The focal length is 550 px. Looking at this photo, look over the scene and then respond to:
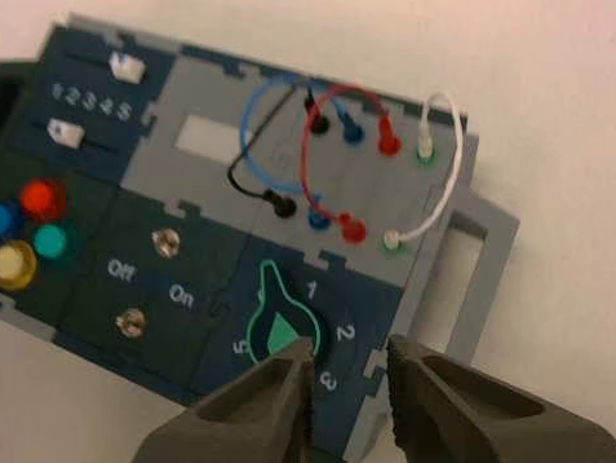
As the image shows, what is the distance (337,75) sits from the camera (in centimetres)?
44.5

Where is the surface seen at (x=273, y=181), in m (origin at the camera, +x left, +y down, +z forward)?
(0.021, -0.030, 0.339)

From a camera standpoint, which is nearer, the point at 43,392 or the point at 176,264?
the point at 176,264

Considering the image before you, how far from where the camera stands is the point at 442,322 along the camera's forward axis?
0.357 meters

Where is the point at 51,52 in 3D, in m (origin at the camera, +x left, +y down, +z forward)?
(0.185, -0.129, 0.405)

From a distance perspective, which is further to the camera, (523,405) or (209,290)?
(209,290)

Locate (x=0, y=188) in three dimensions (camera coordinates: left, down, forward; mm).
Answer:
(212, -30, 385)

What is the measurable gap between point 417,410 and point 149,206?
28.1 cm

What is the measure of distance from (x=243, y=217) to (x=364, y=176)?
78mm

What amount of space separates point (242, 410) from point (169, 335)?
0.824 ft

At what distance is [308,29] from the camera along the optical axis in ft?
1.515

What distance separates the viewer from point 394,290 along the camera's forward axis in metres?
0.306

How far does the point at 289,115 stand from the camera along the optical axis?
34.9cm

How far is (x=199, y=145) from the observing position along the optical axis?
1.178 feet

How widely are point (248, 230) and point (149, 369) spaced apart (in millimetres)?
102

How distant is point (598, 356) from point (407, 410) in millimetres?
291

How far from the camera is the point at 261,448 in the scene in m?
0.077

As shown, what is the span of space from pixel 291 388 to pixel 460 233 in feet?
0.854

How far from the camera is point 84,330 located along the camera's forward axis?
0.345 m

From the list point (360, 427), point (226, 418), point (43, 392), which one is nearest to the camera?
point (226, 418)

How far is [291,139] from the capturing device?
1.130 feet

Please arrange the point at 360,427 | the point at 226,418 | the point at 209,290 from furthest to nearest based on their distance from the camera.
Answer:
1. the point at 209,290
2. the point at 360,427
3. the point at 226,418

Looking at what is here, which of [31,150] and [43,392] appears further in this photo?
[43,392]
